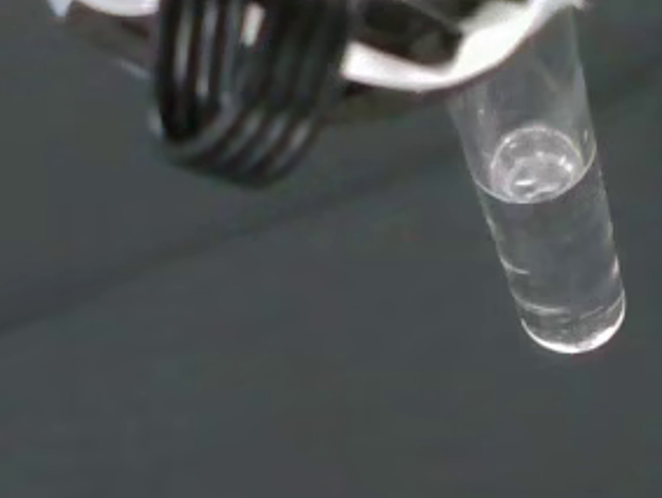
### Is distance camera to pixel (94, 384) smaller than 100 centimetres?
Yes.

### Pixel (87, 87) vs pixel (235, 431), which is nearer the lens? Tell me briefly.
Pixel (235, 431) is nearer.

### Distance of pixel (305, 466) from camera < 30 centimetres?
No.

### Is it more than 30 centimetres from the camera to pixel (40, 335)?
Yes.

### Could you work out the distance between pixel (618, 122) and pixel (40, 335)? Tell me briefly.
They're about 21.6 centimetres apart.

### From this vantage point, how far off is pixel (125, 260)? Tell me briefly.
The camera is 51.5 centimetres from pixel (125, 260).

